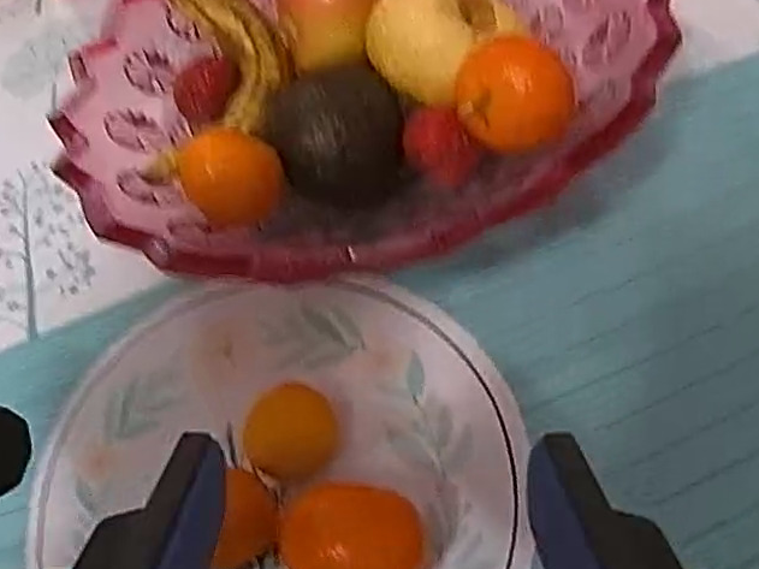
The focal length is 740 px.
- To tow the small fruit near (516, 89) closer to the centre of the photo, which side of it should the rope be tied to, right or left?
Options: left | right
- left
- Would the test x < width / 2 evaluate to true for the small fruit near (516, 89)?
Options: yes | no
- no
